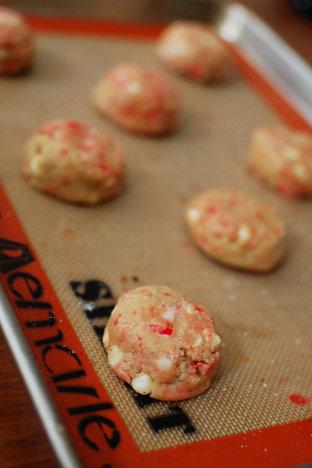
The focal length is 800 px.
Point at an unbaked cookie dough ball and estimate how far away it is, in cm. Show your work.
Location: (162, 344)
Opposite edges: (117, 302), (209, 386)
Size in pixels = sqrt((209 - 117)**2 + (386 - 302)**2) = 125 px
Real size ~ 4.5 cm
Distance from the camera = focal length * real size / size in pixels = 800 * 4.5 / 125 = 28.8 cm
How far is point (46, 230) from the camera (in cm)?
34.1
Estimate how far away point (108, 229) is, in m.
0.355
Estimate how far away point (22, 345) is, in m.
0.271
